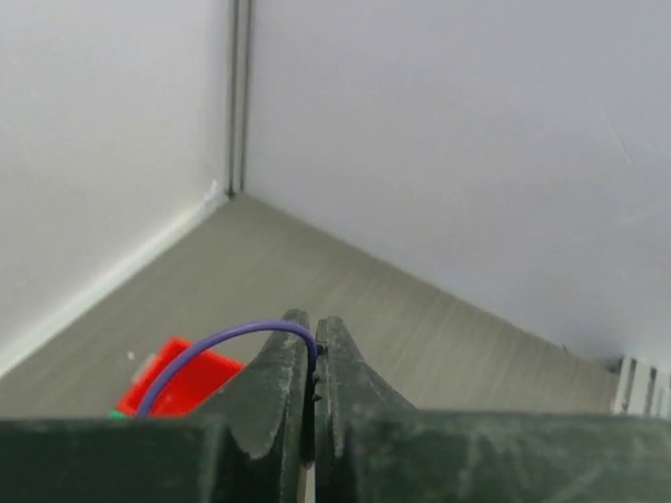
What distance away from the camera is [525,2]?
70.8 cm

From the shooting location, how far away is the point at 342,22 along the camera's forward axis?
838mm

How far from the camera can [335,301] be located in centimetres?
92.0

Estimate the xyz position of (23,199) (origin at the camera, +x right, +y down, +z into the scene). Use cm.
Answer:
(-37.4, -6.2, 68.8)

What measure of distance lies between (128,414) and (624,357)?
0.729 meters

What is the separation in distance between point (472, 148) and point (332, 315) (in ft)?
1.054

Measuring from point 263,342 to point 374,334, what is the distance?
0.551 feet

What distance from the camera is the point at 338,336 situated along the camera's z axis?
0.123 meters

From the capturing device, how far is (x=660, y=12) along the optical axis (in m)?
0.648

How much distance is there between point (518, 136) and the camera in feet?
2.640

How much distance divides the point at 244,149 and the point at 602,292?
25.17 inches

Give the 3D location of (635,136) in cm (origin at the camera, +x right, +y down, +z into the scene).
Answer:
(37.0, -14.2, 73.2)

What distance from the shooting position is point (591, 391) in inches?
33.96

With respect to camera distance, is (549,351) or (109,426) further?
(549,351)

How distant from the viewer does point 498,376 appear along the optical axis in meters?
0.857

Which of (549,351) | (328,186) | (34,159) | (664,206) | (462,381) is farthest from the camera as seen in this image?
(328,186)

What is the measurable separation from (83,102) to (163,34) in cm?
15.4

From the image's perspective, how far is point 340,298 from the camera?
36.53 inches

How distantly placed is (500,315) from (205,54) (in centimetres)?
61.6

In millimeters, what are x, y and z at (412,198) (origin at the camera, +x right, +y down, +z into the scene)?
(123, -85, 944)

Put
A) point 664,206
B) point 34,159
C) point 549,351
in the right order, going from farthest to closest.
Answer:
point 549,351 → point 664,206 → point 34,159

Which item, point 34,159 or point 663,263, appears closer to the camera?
point 34,159

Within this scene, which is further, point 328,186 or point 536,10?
point 328,186
